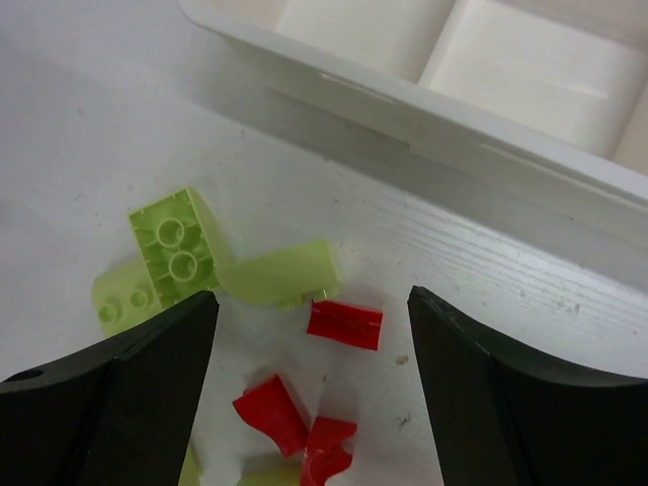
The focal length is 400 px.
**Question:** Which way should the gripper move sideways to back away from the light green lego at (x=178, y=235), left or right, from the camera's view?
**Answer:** right

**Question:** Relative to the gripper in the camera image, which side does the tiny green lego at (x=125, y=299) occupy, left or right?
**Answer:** left

